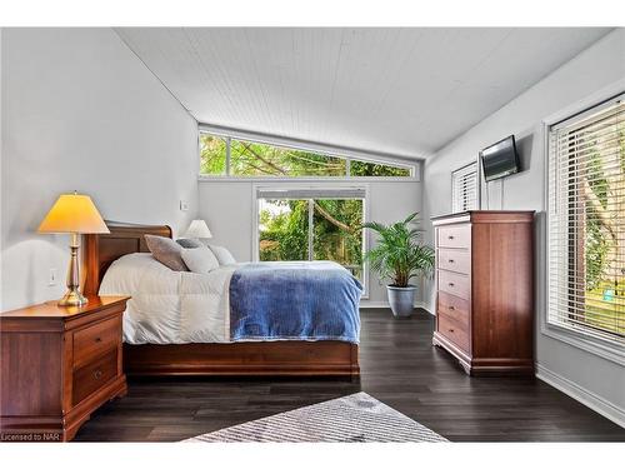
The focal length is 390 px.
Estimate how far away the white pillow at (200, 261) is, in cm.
324.0
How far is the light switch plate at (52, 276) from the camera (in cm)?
258.4
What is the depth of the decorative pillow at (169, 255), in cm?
324.6
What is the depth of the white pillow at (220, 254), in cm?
427.7
